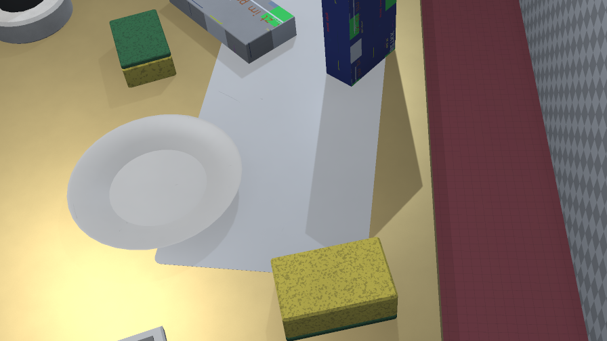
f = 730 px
### What's the straight distance from the plate near (154, 182) over to the sponge near (142, 48)?
about 184 millimetres

### Estimate how far from the lens the plate near (154, 182) is.
about 765 millimetres

### Work out how far the sponge near (142, 48) is from the camera's viewpoint.
about 858 millimetres

### Work out how far the point at (443, 267) is from the camera's viewpoint.
about 1472 millimetres

### The point at (108, 198) further away than the point at (364, 281)? (Y/N)
Y

### How far into the scene is the point at (240, 170), counting from the camera?
about 747 millimetres

### is the point at (186, 167) closer than 1000 millimetres to the camera
(Y/N)
Y

